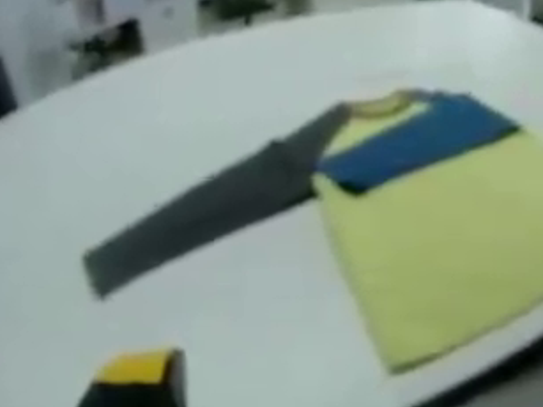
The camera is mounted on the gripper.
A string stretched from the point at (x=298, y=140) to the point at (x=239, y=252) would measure 0.22m.
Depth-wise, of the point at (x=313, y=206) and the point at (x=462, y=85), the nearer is the point at (x=313, y=206).
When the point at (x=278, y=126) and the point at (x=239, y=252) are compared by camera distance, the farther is the point at (x=278, y=126).
